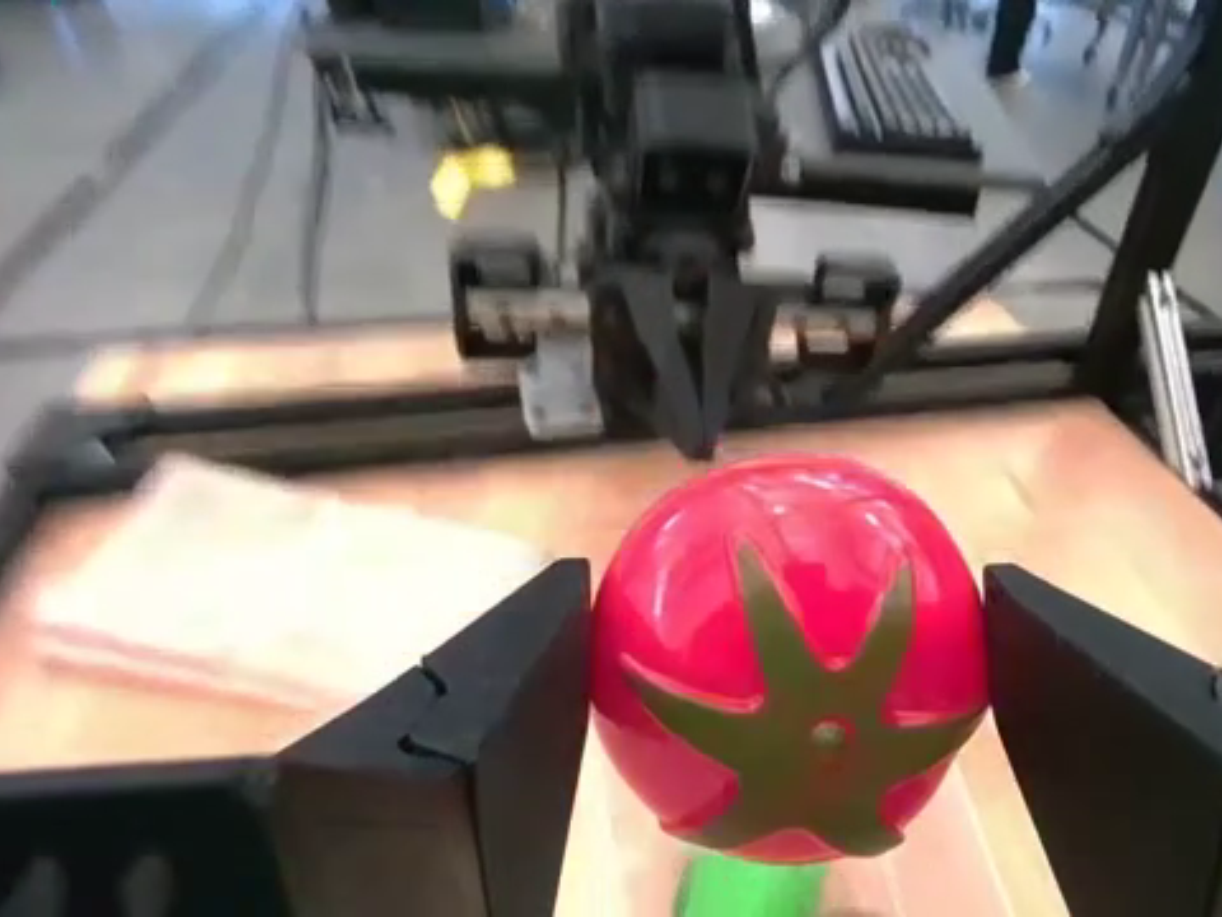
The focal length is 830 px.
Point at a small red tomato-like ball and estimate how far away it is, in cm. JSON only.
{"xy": [787, 610], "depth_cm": 9.3}
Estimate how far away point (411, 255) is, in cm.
270.4
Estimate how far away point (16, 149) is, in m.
3.28
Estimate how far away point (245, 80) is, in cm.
411.1
